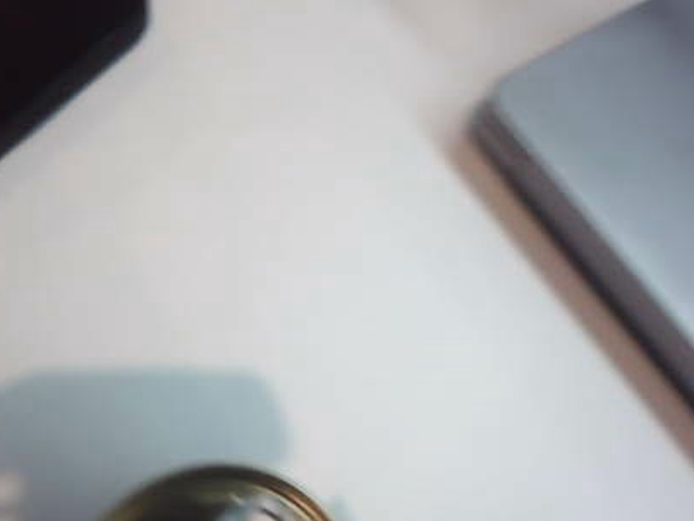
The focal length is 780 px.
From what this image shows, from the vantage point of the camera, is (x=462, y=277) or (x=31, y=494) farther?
(x=462, y=277)

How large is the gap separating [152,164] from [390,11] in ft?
0.353

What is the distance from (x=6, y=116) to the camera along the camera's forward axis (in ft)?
0.773

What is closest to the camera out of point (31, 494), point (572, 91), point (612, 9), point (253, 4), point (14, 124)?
point (31, 494)

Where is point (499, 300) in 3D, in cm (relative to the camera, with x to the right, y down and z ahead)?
(4.8, 1.3, 25.1)

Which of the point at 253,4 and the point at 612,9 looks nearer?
the point at 253,4

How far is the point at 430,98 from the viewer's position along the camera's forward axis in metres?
0.279

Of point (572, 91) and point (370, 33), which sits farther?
point (370, 33)

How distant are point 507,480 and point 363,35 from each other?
161 millimetres

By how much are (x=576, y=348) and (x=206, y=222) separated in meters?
0.122

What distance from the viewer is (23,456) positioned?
0.674 ft

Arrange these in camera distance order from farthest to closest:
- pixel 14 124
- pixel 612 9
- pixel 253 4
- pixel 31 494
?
pixel 612 9 → pixel 253 4 → pixel 14 124 → pixel 31 494

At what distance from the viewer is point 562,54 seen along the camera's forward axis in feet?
0.884

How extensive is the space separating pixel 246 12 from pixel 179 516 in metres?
0.196

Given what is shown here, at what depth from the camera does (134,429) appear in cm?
21.4

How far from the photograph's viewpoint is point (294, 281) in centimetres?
24.1

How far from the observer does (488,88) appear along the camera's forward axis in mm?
285

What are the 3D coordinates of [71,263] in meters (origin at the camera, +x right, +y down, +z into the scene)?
(-0.083, 0.001, 0.231)

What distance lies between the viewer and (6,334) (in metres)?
0.218

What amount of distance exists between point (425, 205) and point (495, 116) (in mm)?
36

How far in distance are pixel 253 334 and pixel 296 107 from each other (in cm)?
8.3

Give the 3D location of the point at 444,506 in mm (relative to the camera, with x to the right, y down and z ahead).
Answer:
(27, 70, 221)

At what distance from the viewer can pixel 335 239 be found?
0.819ft
